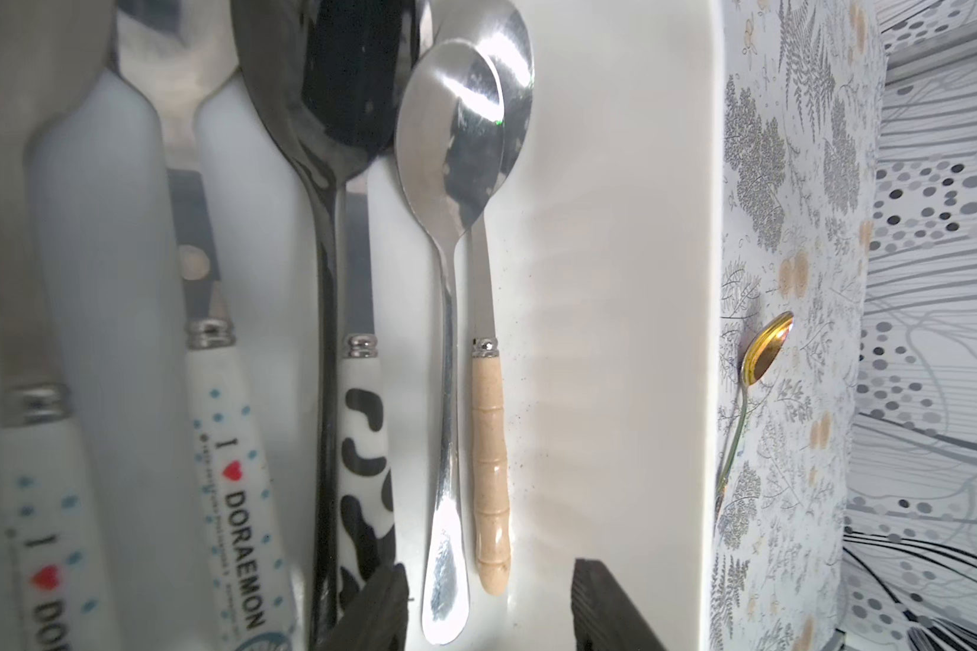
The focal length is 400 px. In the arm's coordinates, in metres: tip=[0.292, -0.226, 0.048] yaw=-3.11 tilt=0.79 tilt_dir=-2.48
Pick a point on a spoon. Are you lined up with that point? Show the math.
Spoon: pixel (448, 134)
Going straight down, the gripper lands at: (417, 528)
Gap right in the image ≈ 0.003 m
Gap up in the image ≈ 0.105 m
Image right, in the arm's axes = (cos(yaw), sin(yaw)) = (cos(-3.11), sin(-3.11)) = (-1.000, -0.032)
Image up, in the arm's axes = (-sin(yaw), cos(yaw)) = (0.032, -1.000)
Move = gap right × image right + gap up × image up = 0.003 × (-1.000, -0.032) + 0.105 × (0.032, -1.000) = (0.000, -0.105) m
Goal = tip + move = (0.292, -0.226) + (0.000, -0.105) = (0.292, -0.331) m
Distance to move = √(0.000² + (-0.105)²) = 0.105 m
Lined up (within 0.02 m)? 0.105 ≥ 0.02, so no
